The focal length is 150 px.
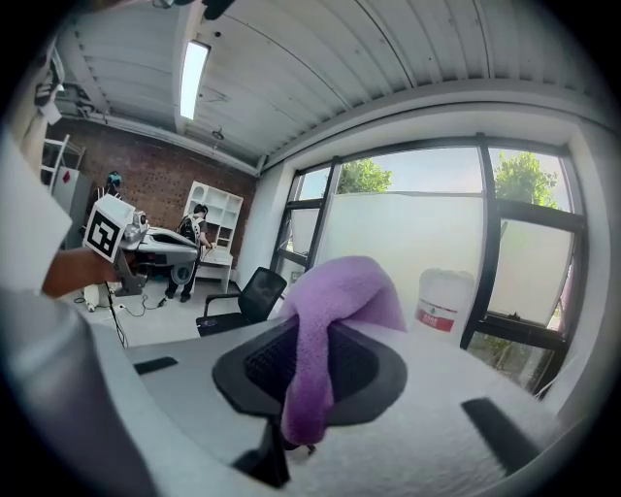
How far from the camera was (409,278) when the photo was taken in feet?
3.54

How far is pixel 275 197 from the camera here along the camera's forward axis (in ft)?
7.79

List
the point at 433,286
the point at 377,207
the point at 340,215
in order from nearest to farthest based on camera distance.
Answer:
the point at 433,286 < the point at 377,207 < the point at 340,215

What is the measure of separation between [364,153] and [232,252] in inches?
122.87

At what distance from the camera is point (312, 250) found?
1.82 metres

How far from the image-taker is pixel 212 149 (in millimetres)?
2098

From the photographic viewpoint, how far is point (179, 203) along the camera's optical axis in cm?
217.7

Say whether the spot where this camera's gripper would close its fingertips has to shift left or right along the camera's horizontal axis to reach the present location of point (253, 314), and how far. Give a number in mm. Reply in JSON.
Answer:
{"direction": "left", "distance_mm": 504}

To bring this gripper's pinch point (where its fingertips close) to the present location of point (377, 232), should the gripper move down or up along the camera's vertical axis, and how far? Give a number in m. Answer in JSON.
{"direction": "up", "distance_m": 0.163}

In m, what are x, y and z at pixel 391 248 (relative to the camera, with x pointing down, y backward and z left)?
(0.049, -1.241, -0.723)

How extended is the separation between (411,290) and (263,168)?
3.43m

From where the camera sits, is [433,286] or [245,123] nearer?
[433,286]

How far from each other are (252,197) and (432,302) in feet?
11.58

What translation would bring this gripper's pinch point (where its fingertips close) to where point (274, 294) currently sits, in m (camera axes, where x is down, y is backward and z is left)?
(0.357, -1.015, 0.300)

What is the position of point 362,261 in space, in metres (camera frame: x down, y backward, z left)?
(0.015, -0.117, -0.042)

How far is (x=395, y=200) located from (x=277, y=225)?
1864 millimetres

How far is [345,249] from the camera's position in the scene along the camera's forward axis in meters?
1.62

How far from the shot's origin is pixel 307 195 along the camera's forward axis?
7.822 feet

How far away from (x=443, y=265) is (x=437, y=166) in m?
0.90

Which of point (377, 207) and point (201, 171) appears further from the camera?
point (201, 171)

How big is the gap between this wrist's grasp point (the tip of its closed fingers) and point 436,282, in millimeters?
716

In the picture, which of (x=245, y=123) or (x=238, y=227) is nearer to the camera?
(x=245, y=123)

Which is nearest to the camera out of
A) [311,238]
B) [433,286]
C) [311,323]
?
[311,323]

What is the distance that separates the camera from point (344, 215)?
5.612ft

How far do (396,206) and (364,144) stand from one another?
860 mm

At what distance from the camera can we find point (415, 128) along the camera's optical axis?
0.98 m

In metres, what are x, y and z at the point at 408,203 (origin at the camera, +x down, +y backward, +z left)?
(-0.371, -1.184, -0.881)
